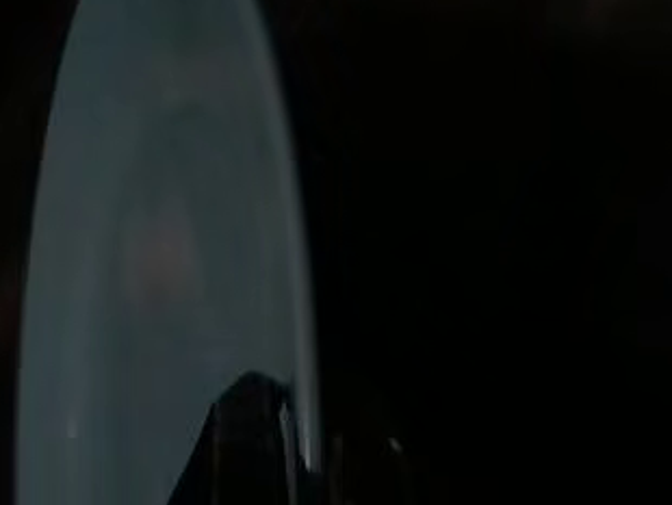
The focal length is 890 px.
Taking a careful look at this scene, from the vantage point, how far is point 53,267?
229mm

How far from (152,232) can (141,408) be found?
3.9cm

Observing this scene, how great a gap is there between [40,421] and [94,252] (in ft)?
0.168

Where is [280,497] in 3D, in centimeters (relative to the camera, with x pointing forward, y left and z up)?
(8.1, 0.5, -2.3)

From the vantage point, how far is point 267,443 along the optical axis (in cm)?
8.7

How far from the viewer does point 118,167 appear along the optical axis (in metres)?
0.203

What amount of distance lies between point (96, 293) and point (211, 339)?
0.238 ft

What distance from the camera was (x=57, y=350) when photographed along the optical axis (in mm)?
227

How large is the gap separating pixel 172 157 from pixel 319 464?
0.108 m

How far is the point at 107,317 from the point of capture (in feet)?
0.691

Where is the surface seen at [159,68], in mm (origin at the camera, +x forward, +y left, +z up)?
(176, 36, 37)

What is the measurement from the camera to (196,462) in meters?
0.084

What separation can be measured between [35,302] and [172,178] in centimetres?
8.2

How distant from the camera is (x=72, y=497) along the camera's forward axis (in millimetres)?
214

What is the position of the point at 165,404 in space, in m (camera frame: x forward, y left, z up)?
(0.176, 0.035, -0.031)

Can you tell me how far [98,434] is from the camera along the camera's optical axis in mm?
208

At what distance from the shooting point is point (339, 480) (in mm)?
79
